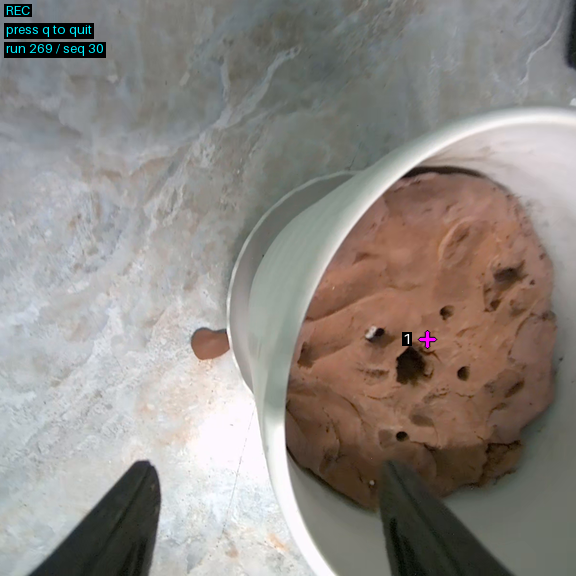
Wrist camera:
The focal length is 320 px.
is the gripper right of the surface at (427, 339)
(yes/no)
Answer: no
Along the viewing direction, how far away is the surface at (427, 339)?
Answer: I'd say 7.1 inches.
